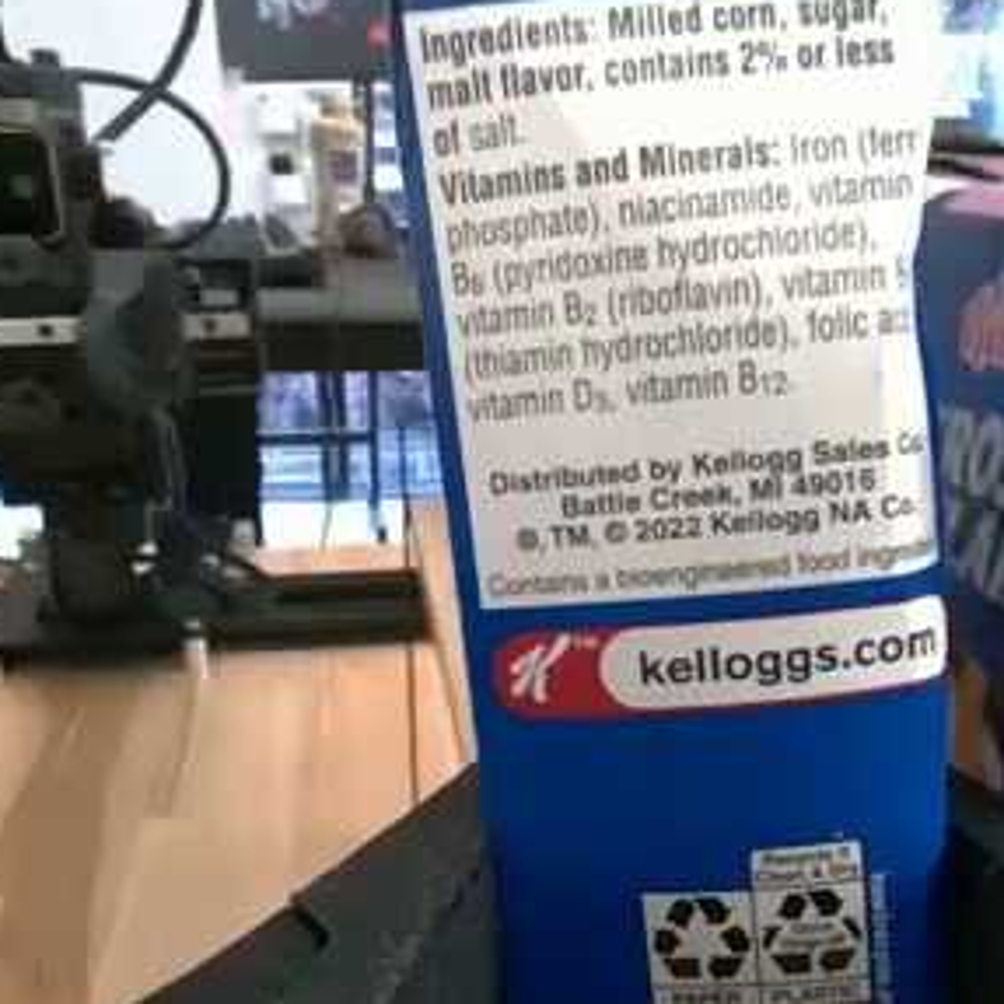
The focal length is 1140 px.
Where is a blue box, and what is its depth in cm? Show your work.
Pixel: (694, 610)
Endpoints: (462, 614), (937, 600)
Apparent size = √((937 − 462)² + (614 − 600)²) = 475 px
Real size ≈ 3.5 cm
Depth = focal length × real size / apparent size = 1140 × 3.5 / 475 = 8.4 cm
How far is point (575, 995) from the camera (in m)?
0.089
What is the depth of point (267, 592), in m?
0.694
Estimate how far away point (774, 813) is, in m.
0.085
